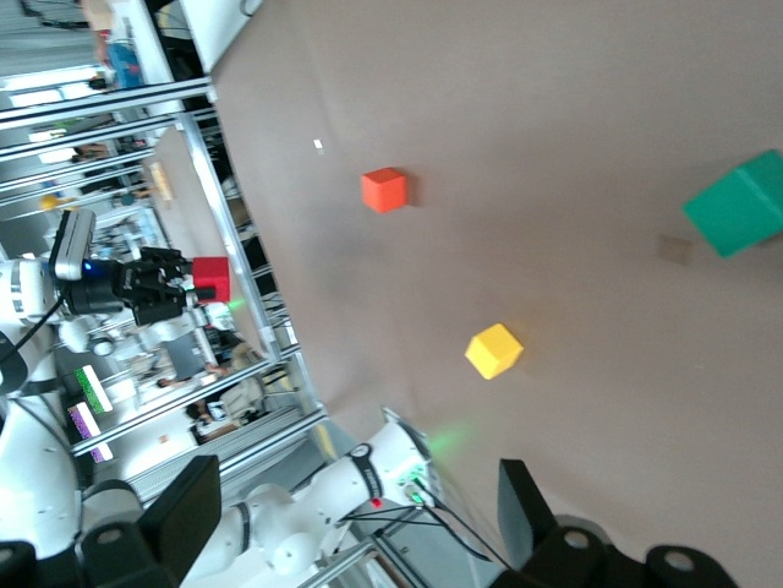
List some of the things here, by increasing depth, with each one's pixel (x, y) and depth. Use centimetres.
green cube: [743, 210], 31.7 cm
yellow cube: [493, 350], 64.5 cm
orange cube: [384, 190], 72.7 cm

